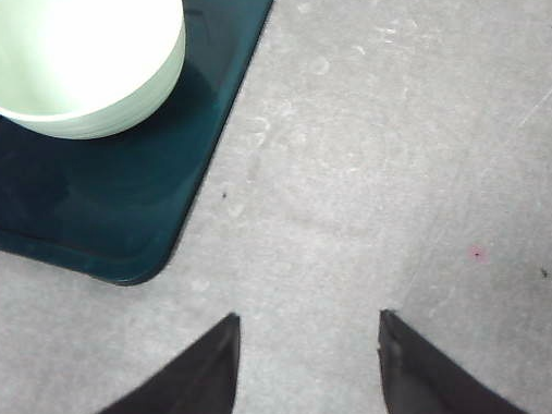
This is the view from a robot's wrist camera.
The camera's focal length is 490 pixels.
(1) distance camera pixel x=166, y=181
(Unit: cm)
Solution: 32.3 centimetres
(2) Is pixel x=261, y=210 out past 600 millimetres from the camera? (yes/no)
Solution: No
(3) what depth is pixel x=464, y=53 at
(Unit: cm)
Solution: 34.0 centimetres
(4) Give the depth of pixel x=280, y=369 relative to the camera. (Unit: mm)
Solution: 270 millimetres
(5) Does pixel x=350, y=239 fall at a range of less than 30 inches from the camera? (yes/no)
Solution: Yes
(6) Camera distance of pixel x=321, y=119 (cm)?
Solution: 33.2 centimetres
